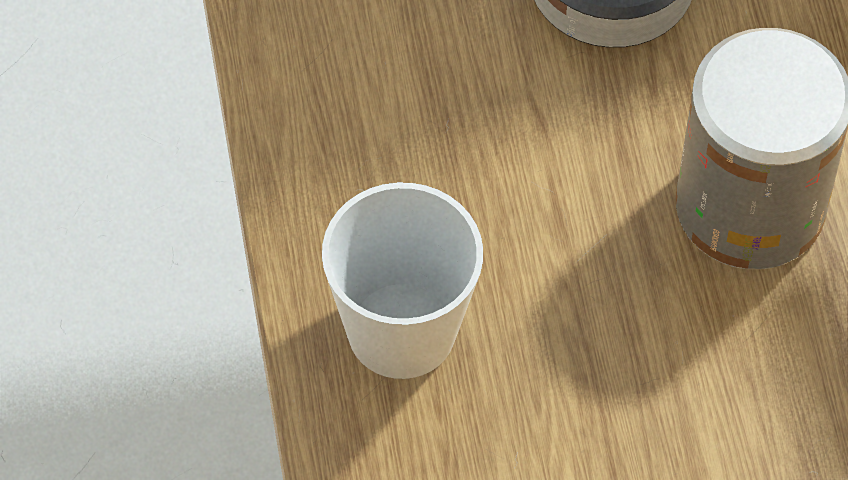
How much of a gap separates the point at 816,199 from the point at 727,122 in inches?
2.79

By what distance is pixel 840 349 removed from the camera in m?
1.579

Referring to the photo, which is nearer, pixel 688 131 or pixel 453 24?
pixel 688 131

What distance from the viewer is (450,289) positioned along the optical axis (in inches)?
61.73

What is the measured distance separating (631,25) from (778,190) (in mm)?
152

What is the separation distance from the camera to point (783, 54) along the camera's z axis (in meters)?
1.529

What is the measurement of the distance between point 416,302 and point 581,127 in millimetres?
130

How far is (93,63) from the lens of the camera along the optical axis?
8.072 feet

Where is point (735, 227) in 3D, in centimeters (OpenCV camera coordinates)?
(14.8, -0.6, 156.2)

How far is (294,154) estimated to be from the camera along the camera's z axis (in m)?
1.628

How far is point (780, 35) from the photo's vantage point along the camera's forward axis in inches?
60.40

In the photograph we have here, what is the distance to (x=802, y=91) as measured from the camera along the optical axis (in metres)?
1.520

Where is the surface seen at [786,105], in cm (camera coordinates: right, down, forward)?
(16.7, -6.2, 151.6)

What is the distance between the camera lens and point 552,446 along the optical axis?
1.553 meters

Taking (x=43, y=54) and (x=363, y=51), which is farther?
(x=43, y=54)

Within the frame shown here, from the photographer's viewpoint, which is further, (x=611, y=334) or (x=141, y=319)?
(x=141, y=319)

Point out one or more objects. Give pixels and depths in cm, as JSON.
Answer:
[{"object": "cup", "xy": [402, 275], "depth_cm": 158.3}]

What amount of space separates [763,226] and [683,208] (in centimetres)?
5.1
